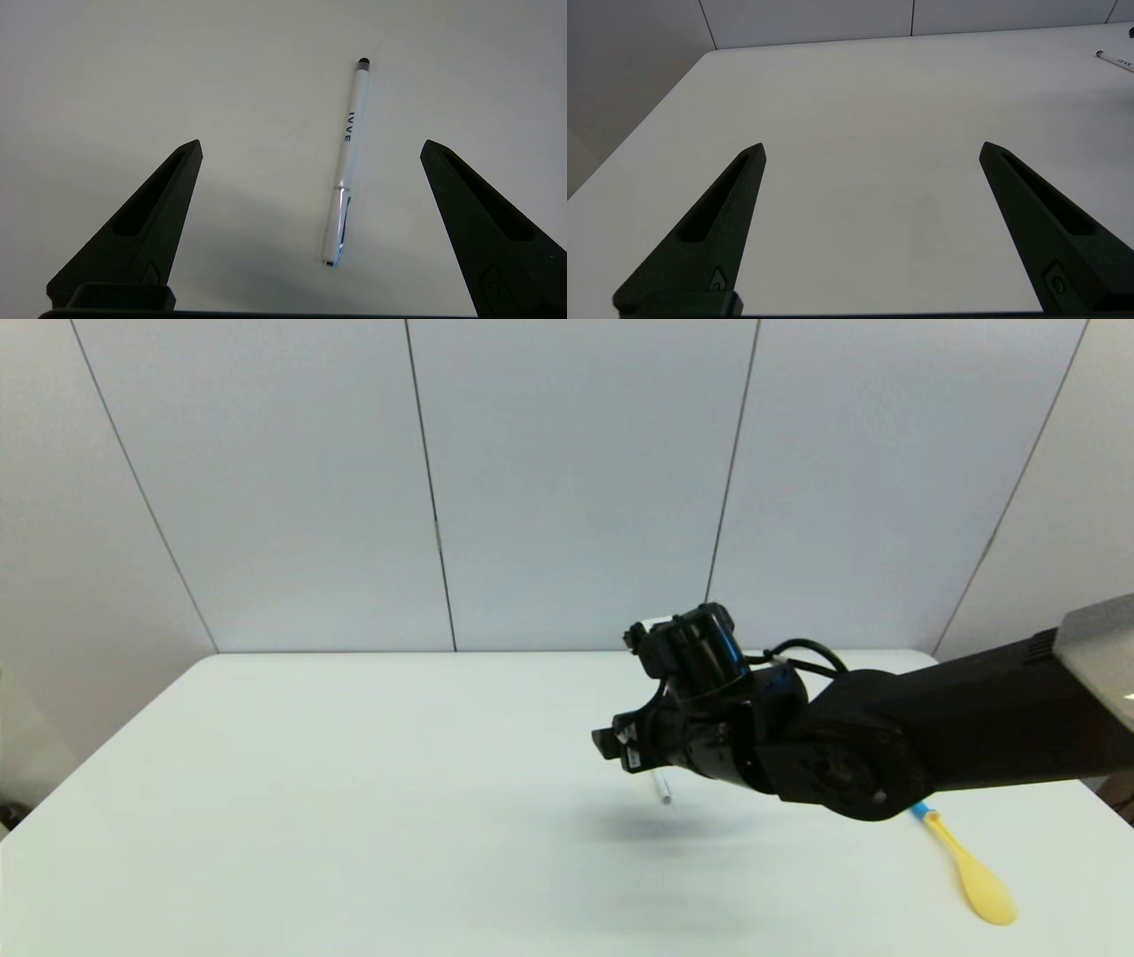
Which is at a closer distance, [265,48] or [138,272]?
[138,272]

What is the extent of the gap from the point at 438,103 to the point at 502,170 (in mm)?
76

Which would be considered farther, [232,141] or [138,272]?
[232,141]

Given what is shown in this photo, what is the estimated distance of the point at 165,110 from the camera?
0.27 meters

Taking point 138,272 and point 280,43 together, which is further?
point 280,43

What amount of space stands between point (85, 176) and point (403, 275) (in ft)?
0.93

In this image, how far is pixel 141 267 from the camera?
0.07 meters

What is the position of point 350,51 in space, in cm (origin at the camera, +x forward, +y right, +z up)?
(26.8, 6.2, 10.1)

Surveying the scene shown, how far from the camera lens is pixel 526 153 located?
23.8 cm

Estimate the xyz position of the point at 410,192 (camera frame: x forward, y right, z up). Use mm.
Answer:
(237, 104, -27)

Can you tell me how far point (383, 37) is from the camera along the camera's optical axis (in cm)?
26.9

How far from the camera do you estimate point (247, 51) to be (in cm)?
27.4

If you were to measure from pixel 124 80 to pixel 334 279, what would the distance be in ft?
0.86

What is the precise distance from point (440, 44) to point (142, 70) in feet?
0.93

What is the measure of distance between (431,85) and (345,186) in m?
0.12

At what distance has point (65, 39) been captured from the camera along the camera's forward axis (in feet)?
0.94

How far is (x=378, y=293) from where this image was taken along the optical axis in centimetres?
22.1

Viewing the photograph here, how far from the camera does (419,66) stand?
26.1 centimetres

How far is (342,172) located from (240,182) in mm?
87

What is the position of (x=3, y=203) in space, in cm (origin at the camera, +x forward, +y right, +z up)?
(24.8, -24.5, -3.8)

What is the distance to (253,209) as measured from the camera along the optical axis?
242mm
